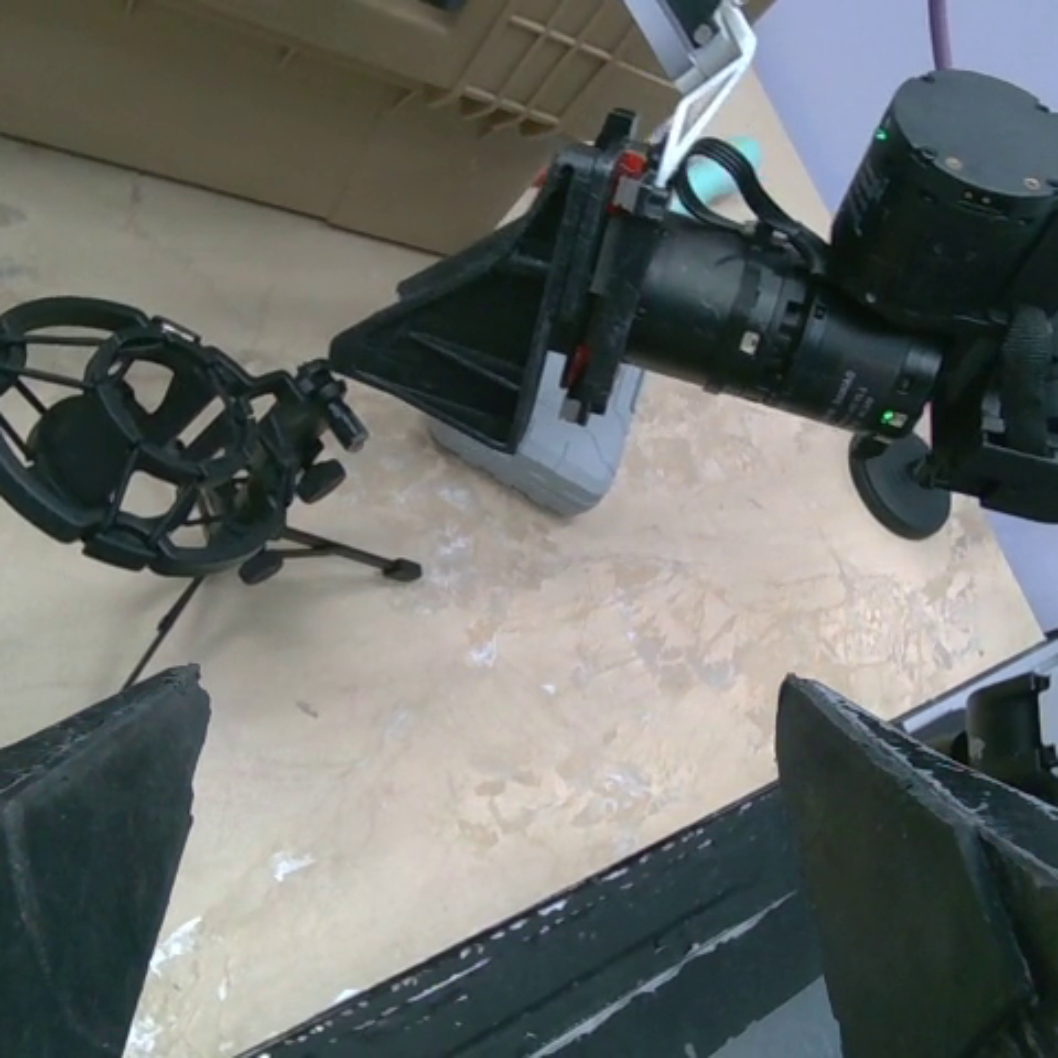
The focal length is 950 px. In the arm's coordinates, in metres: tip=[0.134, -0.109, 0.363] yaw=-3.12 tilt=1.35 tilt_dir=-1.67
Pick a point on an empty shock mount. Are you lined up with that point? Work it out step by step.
Empty shock mount: at (124, 430)
Spot straight below the gripper: (156, 906)
Offset right in the image ≈ -0.060 m
Offset up in the image ≈ 0.098 m
Image right, in the arm's axes = (cos(yaw), sin(yaw)) = (cos(-3.12), sin(-3.12)) = (-1.000, -0.022)
Image up, in the arm's axes = (-sin(yaw), cos(yaw)) = (0.022, -1.000)
Move = offset right × image right + offset up × image up = -0.060 × (-1.000, -0.022) + 0.098 × (0.022, -1.000) = (0.062, -0.097) m
Target = tip + move = (0.134, -0.109) + (0.062, -0.097) = (0.196, -0.206) m
Distance to move = √(0.062² + (-0.097)²) = 0.115 m
Lined up (within 0.02 m)? 0.115 ≥ 0.02, so no
